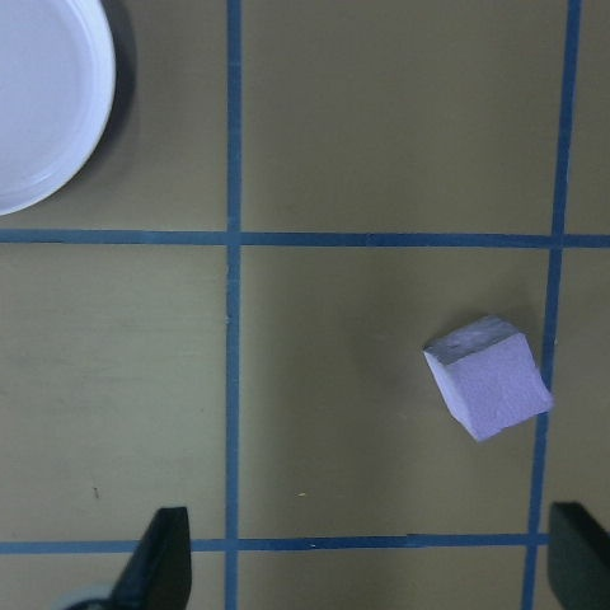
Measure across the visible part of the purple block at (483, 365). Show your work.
Actual span ≈ 8.1 cm
Edge pixels: (465, 326), (511, 426)
Apparent span = √((511 - 465)² + (426 - 326)²) = 110 px
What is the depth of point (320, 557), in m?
0.462
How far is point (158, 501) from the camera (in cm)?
44.9
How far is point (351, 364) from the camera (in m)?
0.442
